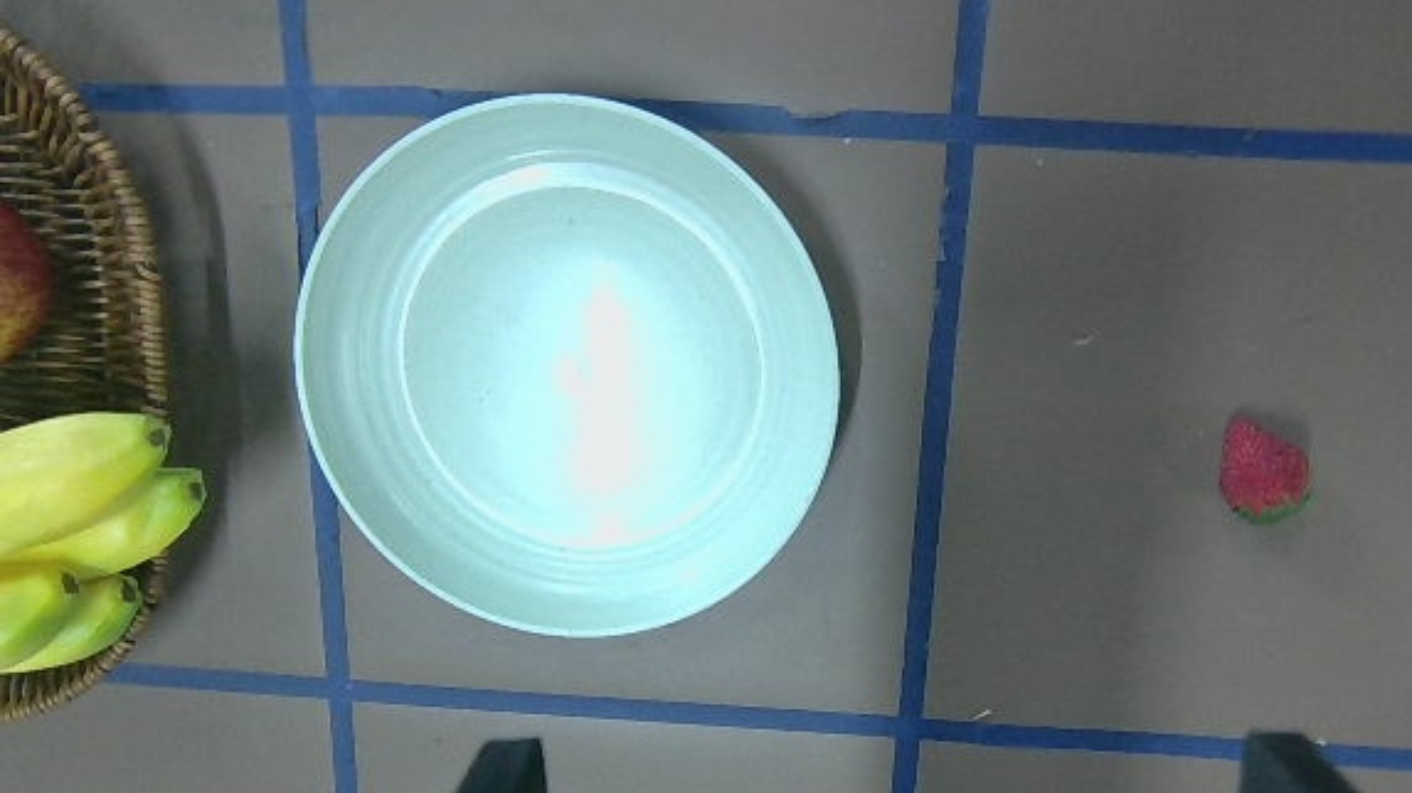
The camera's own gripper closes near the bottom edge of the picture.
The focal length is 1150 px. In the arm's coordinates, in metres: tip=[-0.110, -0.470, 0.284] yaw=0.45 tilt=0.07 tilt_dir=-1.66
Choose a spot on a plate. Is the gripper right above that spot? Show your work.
Plate: at (568, 350)
Going straight down, the gripper lands at: (880, 387)
Gap right in the image ≈ -0.115 m
Gap up in the image ≈ 0.017 m
Image right, in the arm's axes = (cos(yaw), sin(yaw)) = (cos(0.45), sin(0.45)) = (0.900, 0.435)
Image up, in the arm's axes = (-sin(yaw), cos(yaw)) = (-0.435, 0.900)
Move = gap right × image right + gap up × image up = -0.115 × (0.900, 0.435) + 0.017 × (-0.435, 0.900) = (-0.111, -0.035) m
New position = tip + move = (-0.110, -0.470) + (-0.111, -0.035) = (-0.221, -0.505) m
Length of the move = √((-0.111)² + (-0.035)²) = 0.116 m
Lined up (within 0.02 m)? 0.116 ≥ 0.02, so no
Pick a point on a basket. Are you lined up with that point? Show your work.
Basket: at (102, 355)
Going straight down, the gripper lands at: (880, 387)
Gap right in the image ≈ -0.293 m
Gap up in the image ≈ 0.018 m
Image right, in the arm's axes = (cos(yaw), sin(yaw)) = (cos(0.45), sin(0.45)) = (0.900, 0.435)
Image up, in the arm's axes = (-sin(yaw), cos(yaw)) = (-0.435, 0.900)
Move = gap right × image right + gap up × image up = -0.293 × (0.900, 0.435) + 0.018 × (-0.435, 0.900) = (-0.272, -0.111) m
New position = tip + move = (-0.110, -0.470) + (-0.272, -0.111) = (-0.382, -0.581) m
Length of the move = √((-0.272)² + (-0.111)²) = 0.294 m
Lined up (within 0.02 m)? 0.294 ≥ 0.02, so no
